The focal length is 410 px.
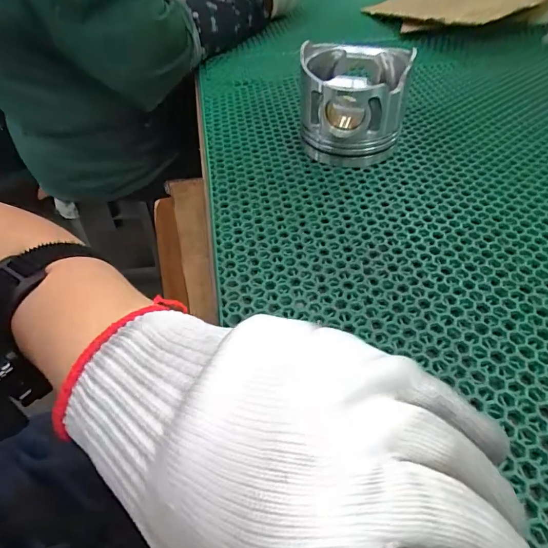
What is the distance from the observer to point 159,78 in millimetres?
649

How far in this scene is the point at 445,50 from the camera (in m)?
0.64

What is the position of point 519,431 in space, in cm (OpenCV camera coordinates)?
(15.0, 9.6, 24.8)

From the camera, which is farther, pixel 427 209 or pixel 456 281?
pixel 427 209

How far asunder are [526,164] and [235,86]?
41.0 centimetres

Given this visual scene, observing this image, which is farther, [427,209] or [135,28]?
[135,28]

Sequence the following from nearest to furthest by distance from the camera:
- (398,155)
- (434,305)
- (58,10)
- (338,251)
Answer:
(434,305)
(338,251)
(398,155)
(58,10)

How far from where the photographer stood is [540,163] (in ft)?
1.73

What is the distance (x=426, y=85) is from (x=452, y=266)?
14.95 inches

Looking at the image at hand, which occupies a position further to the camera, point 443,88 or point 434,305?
point 443,88

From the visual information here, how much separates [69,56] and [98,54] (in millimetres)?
43

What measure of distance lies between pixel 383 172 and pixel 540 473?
304 millimetres

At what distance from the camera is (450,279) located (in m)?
0.33

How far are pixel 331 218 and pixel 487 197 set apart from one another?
223 mm

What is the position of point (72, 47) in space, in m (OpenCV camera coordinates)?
(-0.295, -0.330, 0.593)

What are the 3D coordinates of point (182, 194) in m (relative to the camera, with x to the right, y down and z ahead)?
(-0.196, -0.170, 0.870)

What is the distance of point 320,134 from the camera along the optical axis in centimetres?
43.8

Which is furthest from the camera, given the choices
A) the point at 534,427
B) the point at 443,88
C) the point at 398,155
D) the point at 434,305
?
the point at 443,88

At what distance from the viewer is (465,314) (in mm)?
308

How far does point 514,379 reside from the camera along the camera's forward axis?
0.888 feet

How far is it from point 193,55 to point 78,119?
0.25 metres

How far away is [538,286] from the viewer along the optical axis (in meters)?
0.32

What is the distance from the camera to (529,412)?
25.6cm
